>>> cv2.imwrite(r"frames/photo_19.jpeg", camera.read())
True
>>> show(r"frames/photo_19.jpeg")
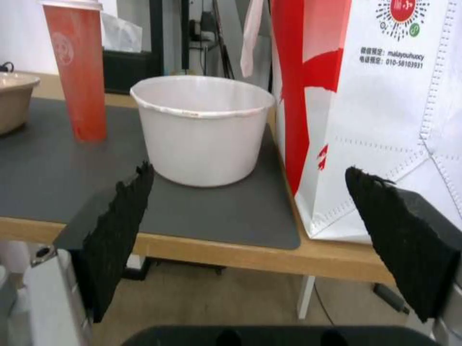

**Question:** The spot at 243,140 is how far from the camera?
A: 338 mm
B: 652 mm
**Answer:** A

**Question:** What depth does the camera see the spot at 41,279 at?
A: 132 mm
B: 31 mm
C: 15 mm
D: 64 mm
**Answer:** D

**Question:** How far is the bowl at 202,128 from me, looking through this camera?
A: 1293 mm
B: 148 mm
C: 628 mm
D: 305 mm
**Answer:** D

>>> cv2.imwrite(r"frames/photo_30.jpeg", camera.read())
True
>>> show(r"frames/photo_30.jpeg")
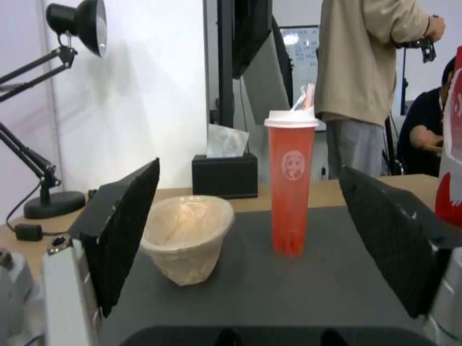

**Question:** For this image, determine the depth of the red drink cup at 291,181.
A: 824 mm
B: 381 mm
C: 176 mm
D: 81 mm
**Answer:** B

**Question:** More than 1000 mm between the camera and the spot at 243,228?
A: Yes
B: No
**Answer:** B

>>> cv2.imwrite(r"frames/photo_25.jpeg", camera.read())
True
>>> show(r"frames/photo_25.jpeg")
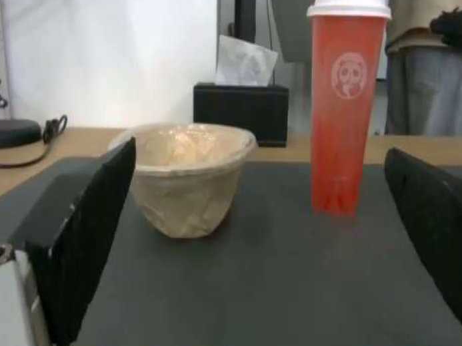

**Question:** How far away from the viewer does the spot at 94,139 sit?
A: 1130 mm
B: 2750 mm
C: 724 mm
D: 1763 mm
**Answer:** C

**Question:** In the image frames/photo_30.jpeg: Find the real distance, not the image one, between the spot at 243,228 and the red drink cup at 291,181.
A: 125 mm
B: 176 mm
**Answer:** B

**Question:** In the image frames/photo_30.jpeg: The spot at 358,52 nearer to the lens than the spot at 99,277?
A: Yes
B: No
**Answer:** B

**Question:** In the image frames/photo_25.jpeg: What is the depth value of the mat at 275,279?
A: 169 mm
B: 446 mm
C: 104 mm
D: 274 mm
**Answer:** D

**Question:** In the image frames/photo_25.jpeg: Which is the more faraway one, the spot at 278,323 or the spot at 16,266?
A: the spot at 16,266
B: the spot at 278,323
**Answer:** B

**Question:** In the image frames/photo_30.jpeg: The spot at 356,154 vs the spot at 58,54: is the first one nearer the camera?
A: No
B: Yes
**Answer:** A

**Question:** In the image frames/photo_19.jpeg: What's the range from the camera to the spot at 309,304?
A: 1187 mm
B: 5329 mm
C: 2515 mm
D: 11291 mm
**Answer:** A

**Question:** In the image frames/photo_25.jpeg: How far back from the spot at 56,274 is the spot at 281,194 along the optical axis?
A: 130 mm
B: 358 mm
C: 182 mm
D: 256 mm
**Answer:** B

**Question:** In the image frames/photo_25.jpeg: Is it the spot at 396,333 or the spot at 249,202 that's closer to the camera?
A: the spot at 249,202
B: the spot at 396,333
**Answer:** B

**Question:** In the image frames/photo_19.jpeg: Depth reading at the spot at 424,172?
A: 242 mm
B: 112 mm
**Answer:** A

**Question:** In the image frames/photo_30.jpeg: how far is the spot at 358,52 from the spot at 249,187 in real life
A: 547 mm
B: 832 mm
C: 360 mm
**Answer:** B

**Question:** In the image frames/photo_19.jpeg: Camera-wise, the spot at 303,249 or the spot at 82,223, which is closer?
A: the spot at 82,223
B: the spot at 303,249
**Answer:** A

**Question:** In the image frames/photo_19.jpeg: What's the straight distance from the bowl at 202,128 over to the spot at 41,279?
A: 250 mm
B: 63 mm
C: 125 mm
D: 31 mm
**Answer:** A

